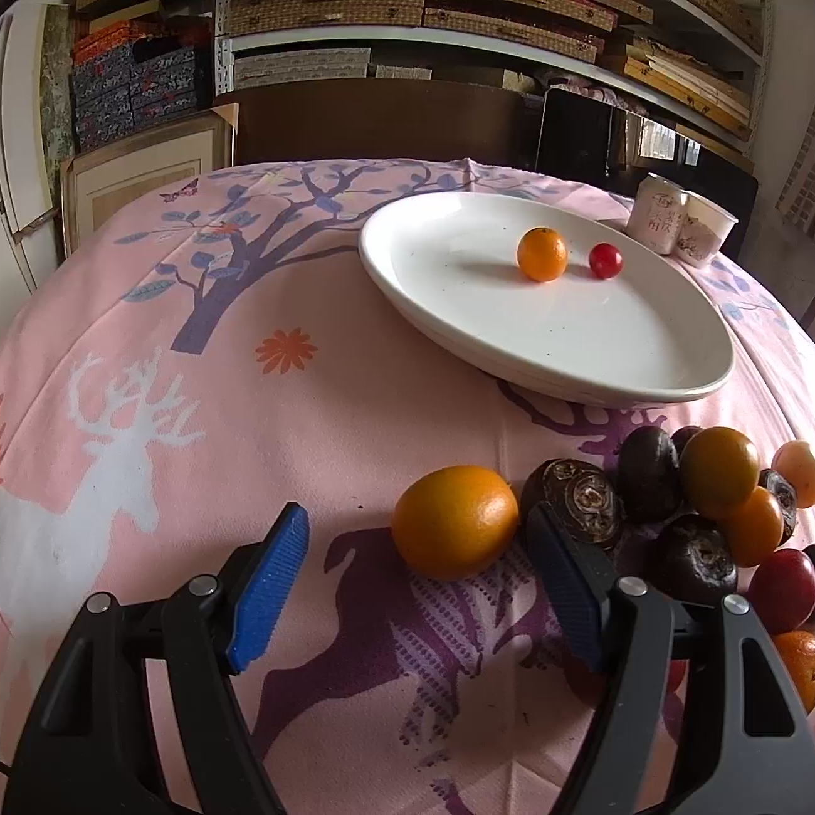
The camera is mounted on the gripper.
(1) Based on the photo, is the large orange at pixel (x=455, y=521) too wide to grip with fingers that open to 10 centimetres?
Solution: no
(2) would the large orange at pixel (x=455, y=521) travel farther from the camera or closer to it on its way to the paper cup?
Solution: farther
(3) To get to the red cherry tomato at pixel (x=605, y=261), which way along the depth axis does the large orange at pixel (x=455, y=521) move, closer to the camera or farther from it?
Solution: farther
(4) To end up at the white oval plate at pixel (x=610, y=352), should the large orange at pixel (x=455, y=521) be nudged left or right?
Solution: right
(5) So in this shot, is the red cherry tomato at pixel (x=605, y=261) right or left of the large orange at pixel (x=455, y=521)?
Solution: right
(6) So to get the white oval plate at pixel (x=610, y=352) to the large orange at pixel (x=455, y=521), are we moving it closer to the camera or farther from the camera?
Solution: closer
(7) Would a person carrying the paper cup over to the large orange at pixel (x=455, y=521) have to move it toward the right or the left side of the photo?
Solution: left
